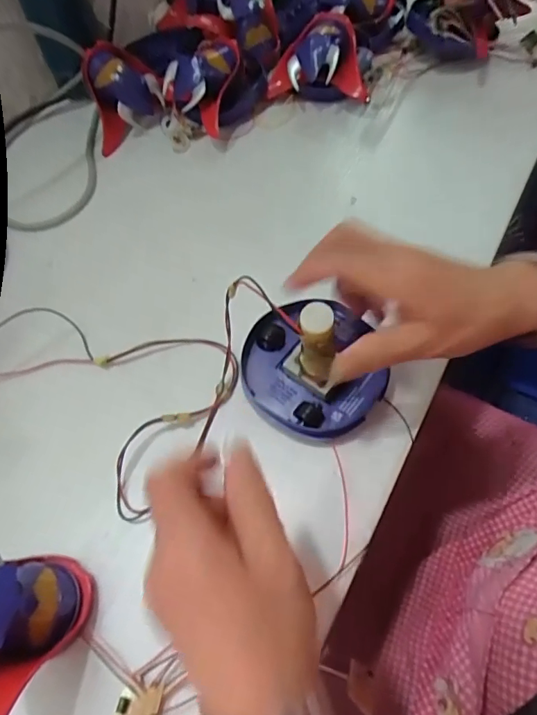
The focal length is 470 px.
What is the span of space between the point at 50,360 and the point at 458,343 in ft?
1.08

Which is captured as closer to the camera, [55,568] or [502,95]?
[55,568]

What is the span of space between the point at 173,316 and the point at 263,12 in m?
0.39

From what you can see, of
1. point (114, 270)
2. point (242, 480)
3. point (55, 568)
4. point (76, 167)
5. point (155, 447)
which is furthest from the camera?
point (76, 167)

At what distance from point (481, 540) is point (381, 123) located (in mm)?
474

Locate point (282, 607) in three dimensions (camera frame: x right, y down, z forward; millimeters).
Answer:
(6, 100, 187)

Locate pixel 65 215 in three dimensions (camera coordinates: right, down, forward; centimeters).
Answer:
(-21.7, -15.2, 50.0)

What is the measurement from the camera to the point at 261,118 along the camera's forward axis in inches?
21.89

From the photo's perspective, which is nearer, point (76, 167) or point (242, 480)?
point (242, 480)

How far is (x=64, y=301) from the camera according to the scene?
1.525 ft

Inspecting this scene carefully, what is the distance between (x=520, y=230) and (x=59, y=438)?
0.67 metres

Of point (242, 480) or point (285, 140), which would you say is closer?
point (242, 480)

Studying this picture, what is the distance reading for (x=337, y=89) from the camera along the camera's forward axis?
525 millimetres

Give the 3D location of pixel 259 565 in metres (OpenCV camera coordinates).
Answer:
(-0.004, 0.087, 0.197)

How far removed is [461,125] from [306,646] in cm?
59.3

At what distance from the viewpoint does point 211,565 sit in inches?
7.66

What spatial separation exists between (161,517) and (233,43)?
51.8cm

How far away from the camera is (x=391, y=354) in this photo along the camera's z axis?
0.914 ft

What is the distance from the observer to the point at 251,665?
174 mm

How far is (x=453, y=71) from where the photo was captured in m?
0.55

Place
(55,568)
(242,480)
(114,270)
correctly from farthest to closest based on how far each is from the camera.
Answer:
(114,270), (55,568), (242,480)

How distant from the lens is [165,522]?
0.20 meters

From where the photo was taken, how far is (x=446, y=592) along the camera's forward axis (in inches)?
18.22
